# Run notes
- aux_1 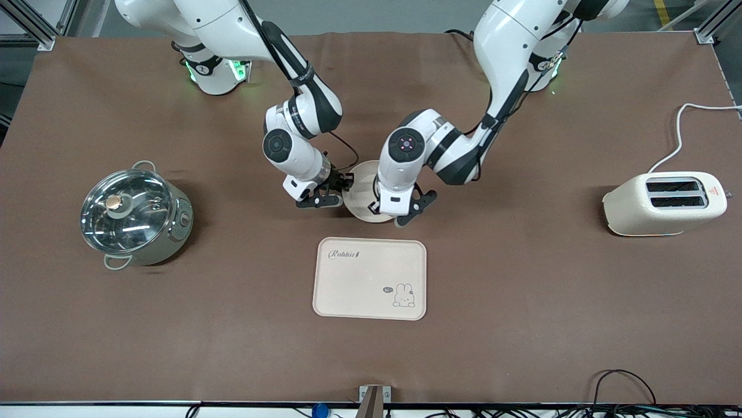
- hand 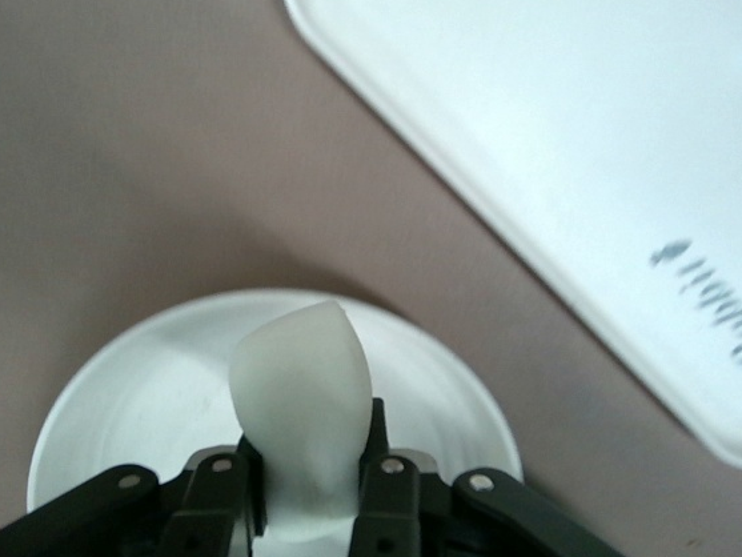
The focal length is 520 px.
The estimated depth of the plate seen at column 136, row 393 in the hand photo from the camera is 0.197 meters.
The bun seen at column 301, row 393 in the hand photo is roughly 0.031 meters across.
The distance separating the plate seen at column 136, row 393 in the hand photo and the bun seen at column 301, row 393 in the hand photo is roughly 0.106 meters.
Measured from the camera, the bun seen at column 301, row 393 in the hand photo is 0.121 meters away.
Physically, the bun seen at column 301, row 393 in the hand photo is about 0.051 meters in length.
